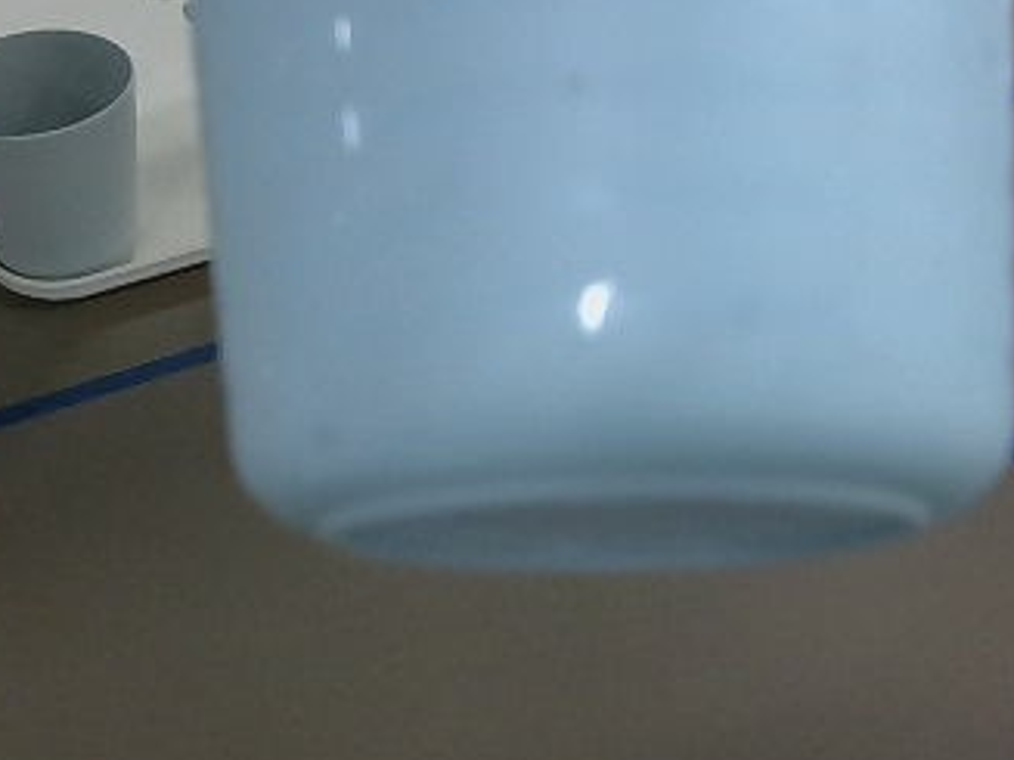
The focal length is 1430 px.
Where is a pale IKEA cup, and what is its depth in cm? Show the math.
Pixel: (63, 212)
Edge pixels: (32, 32), (32, 274)
Apparent size = 274 - 32 = 242 px
Actual size ≈ 9.7 cm
Distance from the camera = focal length × actual size / apparent size = 1430 × 9.7 / 242 = 57.3 cm
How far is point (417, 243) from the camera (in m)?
0.110
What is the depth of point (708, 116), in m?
0.107
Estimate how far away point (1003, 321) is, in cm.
12.1
